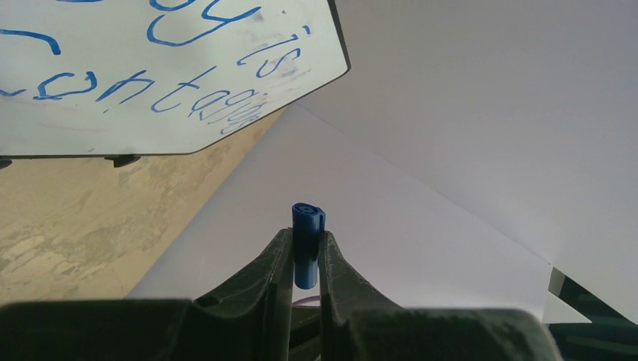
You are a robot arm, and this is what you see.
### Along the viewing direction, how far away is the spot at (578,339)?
The camera is 79.6 inches from the spot at (578,339).

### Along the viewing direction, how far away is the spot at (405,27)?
The camera is 23.1 inches from the spot at (405,27).

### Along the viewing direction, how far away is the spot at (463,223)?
The camera is 37.0 inches from the spot at (463,223).

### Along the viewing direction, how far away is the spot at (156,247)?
The camera is 28.2 inches from the spot at (156,247).

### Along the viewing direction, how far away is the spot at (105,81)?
The camera is 8.8 inches from the spot at (105,81).

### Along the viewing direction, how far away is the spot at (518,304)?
The camera is 34.7 inches from the spot at (518,304).

